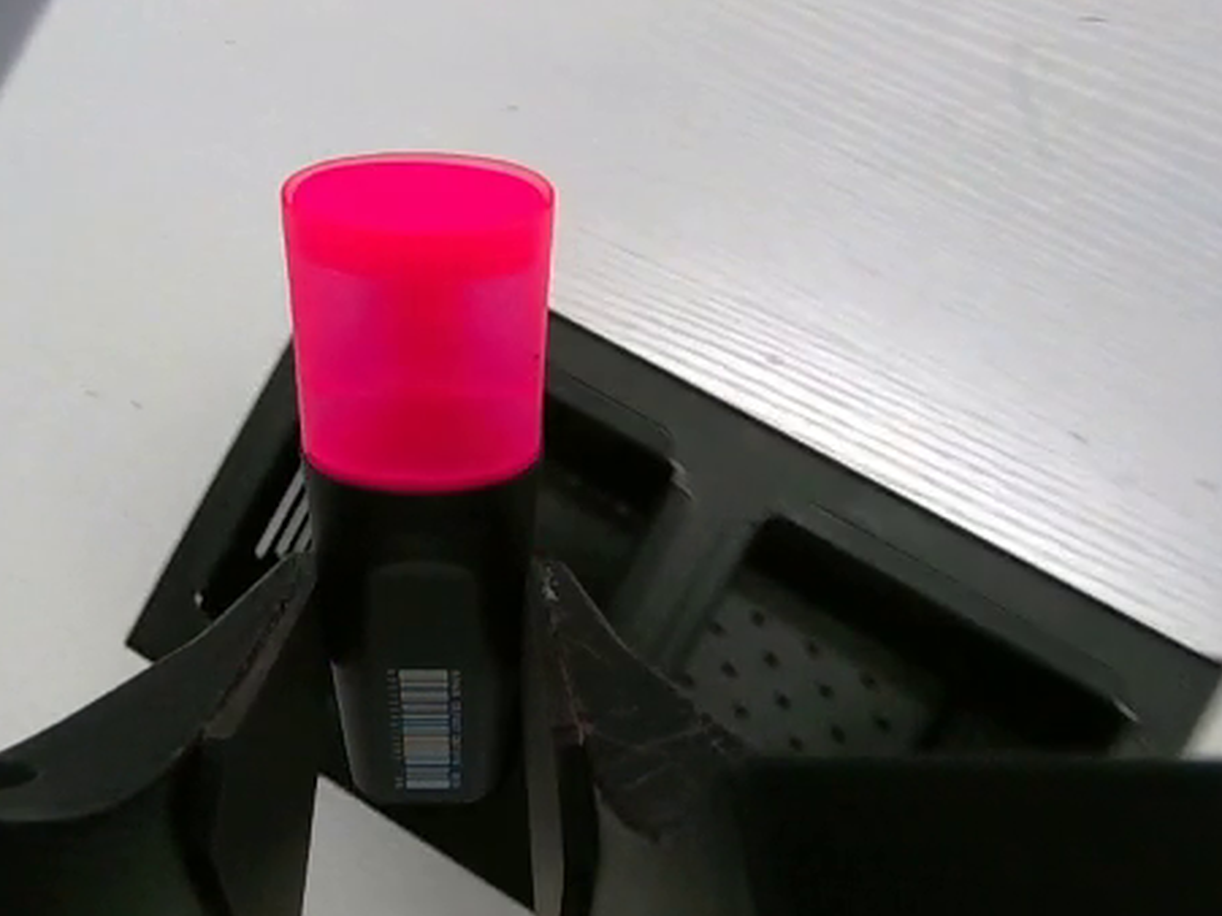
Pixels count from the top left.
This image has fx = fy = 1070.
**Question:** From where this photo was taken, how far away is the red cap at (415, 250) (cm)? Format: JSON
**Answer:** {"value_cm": 9.8}

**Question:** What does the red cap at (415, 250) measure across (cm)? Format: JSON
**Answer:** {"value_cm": 2.6}

